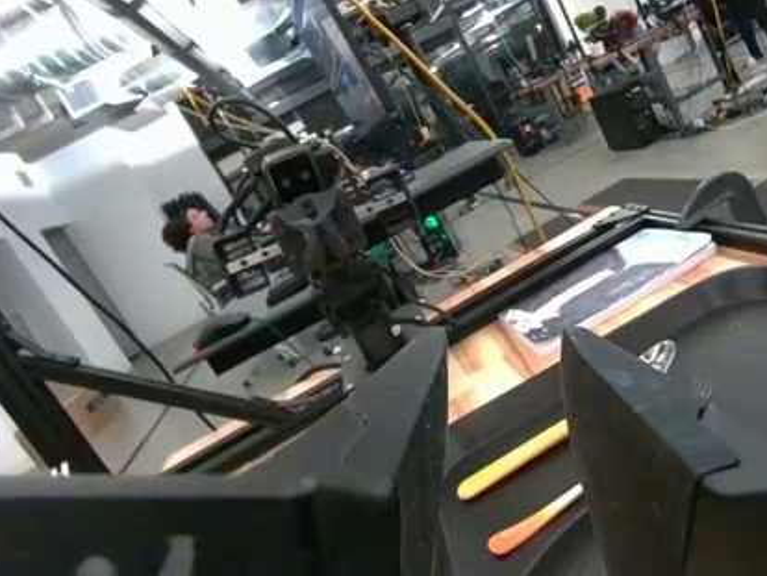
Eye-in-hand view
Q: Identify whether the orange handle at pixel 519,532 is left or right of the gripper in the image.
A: right
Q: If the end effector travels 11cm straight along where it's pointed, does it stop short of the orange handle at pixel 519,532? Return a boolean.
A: true
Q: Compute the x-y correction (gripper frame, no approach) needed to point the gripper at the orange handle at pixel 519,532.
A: right by 2.9cm, down by 24.4cm
